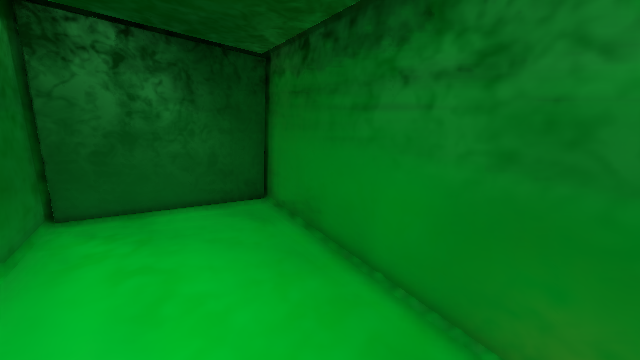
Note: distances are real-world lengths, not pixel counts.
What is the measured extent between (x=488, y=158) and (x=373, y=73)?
191 millimetres

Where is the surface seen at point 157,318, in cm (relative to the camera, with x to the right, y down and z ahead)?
(-17.8, 15.2, 25.7)

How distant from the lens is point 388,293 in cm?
32.4

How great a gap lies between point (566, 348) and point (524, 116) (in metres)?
0.195

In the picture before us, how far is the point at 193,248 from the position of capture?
15.71 inches

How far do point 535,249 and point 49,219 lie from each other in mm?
742

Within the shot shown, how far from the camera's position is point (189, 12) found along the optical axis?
0.374 meters

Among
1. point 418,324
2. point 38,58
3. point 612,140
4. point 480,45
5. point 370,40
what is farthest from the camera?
point 38,58

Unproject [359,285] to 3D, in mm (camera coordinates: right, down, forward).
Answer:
(57, 151, 336)

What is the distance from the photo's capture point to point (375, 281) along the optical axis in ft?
1.136

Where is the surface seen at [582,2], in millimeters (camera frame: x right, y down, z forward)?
(193, -130, 172)

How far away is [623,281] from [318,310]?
0.262 meters

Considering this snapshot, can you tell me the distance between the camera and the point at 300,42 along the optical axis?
1.594 ft

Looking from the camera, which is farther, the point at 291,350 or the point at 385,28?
the point at 385,28

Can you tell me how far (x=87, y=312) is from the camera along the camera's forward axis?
258mm

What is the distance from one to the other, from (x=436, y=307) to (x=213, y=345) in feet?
0.822

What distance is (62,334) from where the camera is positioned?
23.1 cm

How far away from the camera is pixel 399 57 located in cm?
29.9

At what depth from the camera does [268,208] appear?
2.005 ft

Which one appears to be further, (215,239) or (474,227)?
(215,239)

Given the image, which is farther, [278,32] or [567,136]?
[278,32]

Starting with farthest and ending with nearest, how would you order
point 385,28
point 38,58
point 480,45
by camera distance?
point 38,58 > point 385,28 > point 480,45

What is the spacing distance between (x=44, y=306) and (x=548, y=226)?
0.513 metres
